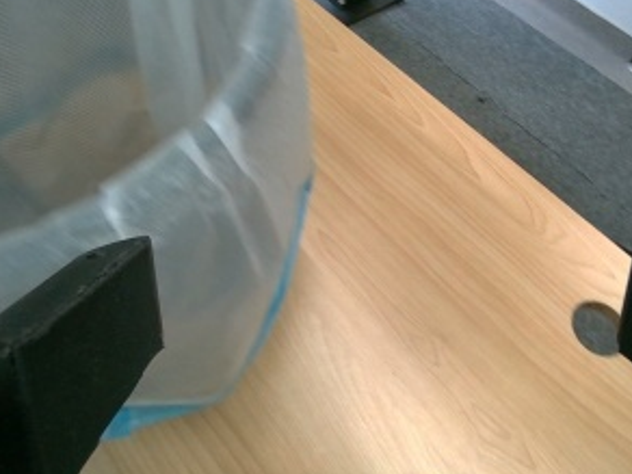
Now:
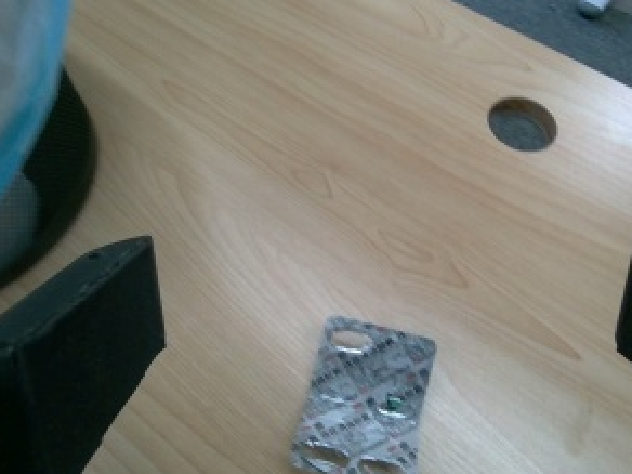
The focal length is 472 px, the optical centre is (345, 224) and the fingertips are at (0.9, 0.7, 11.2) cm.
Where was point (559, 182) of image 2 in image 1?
[622, 390]
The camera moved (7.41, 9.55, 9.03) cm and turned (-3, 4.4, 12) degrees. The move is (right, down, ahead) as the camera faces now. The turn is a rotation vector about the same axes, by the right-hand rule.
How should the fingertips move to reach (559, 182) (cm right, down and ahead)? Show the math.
Match in image 1: (622, 390)
Lens distortion: small
Without the rotation = (622, 390) rotated by (3, -4.4, -12) degrees = (596, 303)
Disparity in y = 303 − 182 = 121 px
Pixels from centre = 303 − 224 = 79 px
Depth = (focal length × move down − pixels from centre × move ahead) ÷ disparity = (472 × 9.55 − 79 × 9.03) ÷ 121 = (4507.6 − 713.37) ÷ 121 = 3794.23 ÷ 121 = 31.4 cm
Right of the camera = (x − centre x) × depth ÷ focal length = (559 − 345) × 31.4 ÷ 472 = 14.2 cm
Down from the camera = (y − centre y) × depth ÷ focal length = (182 − 224) × 31.4 ÷ 472 = -2.8 cm
From the fingertips = (right, down, depth) − fingertips = (14.2, -2.8, 31.4) − (0.9, 0.7, 11.2) = (13.3, -3.5, 20.2) cm
Between the fingers? no
